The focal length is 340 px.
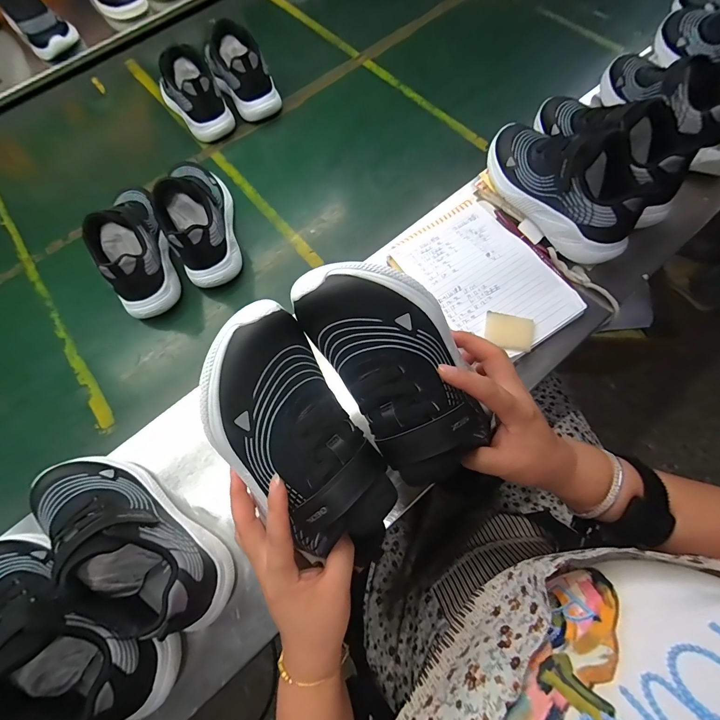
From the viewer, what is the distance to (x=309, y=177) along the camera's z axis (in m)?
0.572

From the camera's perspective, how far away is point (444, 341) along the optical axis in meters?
0.262

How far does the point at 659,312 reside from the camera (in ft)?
2.994

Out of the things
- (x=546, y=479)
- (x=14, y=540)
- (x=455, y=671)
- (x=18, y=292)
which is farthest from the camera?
(x=18, y=292)

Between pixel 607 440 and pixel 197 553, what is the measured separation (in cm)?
119.4

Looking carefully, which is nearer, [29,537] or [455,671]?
[455,671]

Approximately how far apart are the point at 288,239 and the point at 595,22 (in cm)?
70.0

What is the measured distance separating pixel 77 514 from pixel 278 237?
0.414 m

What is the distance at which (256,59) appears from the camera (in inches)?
21.59

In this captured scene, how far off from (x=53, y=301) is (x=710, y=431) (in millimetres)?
1570

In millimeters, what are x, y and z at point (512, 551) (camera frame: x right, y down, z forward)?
(163, 206, 370)

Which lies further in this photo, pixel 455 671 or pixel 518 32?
pixel 518 32

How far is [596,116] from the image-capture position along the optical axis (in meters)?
0.427

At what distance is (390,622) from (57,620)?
306 millimetres

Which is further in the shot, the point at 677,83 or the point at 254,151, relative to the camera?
the point at 254,151

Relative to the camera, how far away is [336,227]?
530mm

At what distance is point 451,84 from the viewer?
25.53 inches

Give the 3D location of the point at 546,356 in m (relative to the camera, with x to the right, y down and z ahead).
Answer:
(0.217, -0.005, 0.403)

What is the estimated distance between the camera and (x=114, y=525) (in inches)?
11.38

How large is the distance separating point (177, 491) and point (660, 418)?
126.9 cm

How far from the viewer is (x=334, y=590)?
9.78 inches

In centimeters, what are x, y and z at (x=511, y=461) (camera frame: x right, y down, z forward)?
(11.5, 7.7, 26.2)

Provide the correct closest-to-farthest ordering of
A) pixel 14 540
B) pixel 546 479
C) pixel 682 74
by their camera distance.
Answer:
pixel 546 479 < pixel 14 540 < pixel 682 74
